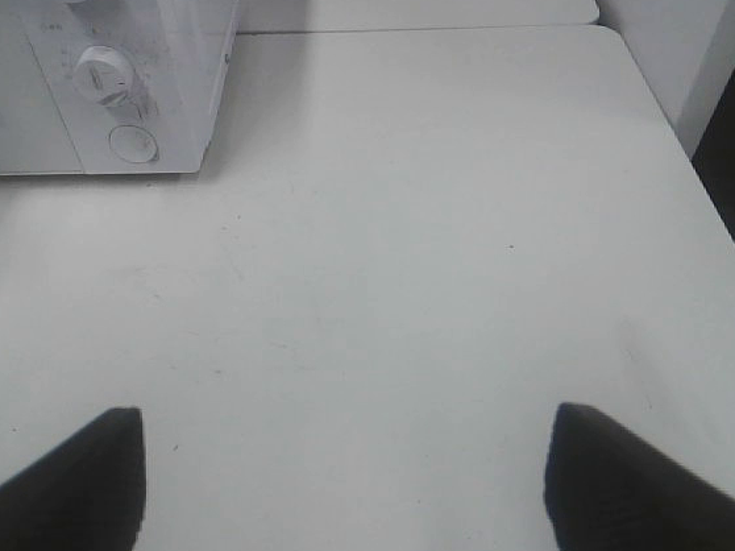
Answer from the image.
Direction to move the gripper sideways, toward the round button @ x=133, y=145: left.
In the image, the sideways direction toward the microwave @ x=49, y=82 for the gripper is left.
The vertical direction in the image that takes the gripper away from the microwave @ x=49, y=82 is down.
